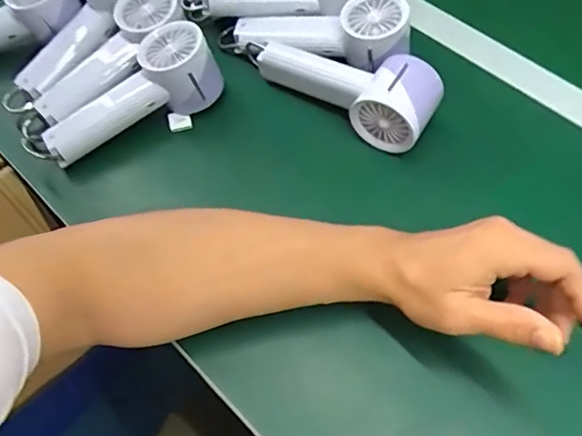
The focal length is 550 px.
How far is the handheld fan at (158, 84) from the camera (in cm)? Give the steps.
Edge pixels: (21, 143), (213, 54)
Real size: about 19.9 cm
Size in the image = sqrt((213 - 21)^2 + (143 - 54)^2) = 212 px
Depth = focal length * real size / size in the image = 550 * 19.9 / 212 = 51.6 cm
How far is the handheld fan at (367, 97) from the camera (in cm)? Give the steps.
Edge pixels: (250, 42), (414, 145)
Real size: about 17.8 cm
Size in the image = sqrt((414 - 250)^2 + (145 - 42)^2) = 194 px
Depth = focal length * real size / size in the image = 550 * 17.8 / 194 = 50.5 cm
